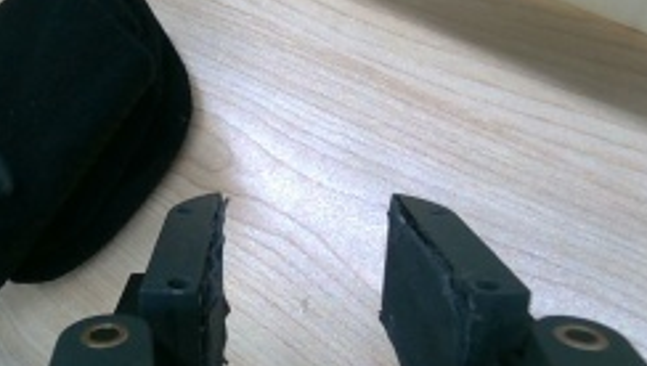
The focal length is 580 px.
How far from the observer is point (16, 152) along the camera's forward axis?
0.154 meters

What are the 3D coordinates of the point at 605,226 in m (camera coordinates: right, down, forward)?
(0.068, 0.011, 0.147)

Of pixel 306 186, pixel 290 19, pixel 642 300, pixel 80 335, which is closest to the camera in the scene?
pixel 80 335

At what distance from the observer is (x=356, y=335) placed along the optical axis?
0.147 m

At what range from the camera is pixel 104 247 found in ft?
0.548

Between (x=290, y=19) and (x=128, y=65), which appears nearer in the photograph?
(x=128, y=65)

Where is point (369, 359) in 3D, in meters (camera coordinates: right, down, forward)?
(0.011, 0.044, 0.144)

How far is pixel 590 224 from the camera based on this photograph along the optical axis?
0.148 m

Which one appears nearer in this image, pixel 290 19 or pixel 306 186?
pixel 306 186

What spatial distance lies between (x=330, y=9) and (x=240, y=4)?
0.031 m

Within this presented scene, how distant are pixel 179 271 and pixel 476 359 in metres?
0.040

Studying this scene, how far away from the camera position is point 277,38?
0.603 feet

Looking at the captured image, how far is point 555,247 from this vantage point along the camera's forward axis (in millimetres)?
148

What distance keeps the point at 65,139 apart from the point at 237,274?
0.061 metres

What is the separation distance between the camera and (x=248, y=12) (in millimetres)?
190

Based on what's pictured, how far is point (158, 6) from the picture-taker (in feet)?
0.647

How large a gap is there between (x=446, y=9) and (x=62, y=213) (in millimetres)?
128

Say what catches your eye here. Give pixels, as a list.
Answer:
- cloth (25, 109)
